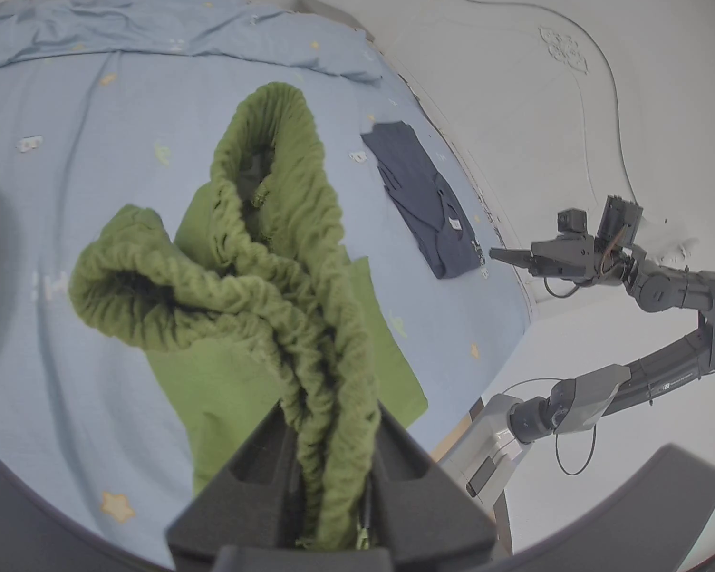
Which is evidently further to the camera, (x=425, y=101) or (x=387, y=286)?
(x=425, y=101)

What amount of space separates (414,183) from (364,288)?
1.089 feet

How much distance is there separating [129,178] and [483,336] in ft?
2.353

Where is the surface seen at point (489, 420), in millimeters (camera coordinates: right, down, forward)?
(277, 280, 457)

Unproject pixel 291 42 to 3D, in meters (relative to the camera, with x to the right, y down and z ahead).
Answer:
(-0.156, -0.636, 0.448)

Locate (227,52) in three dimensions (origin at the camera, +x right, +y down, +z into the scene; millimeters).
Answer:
(-285, -531, 363)

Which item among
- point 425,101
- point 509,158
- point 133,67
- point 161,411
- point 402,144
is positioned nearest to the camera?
point 161,411

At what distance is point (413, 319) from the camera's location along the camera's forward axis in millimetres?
426

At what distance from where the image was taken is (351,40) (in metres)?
0.596

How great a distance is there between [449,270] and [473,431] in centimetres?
32.8

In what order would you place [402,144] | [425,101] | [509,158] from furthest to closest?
[425,101]
[509,158]
[402,144]

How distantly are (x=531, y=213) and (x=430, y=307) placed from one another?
58.3 cm

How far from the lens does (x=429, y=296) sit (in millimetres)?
471

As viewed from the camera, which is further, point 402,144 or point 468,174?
point 468,174

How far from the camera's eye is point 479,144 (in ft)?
2.548

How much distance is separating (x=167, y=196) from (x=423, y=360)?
459mm

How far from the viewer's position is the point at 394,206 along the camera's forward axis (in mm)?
500

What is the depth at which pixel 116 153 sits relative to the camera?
0.212 metres

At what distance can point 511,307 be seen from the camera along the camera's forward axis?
0.671 m

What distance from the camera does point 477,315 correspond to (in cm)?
55.1

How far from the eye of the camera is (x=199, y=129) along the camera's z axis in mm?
296

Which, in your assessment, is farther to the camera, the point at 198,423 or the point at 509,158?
the point at 509,158

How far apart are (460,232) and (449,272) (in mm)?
144
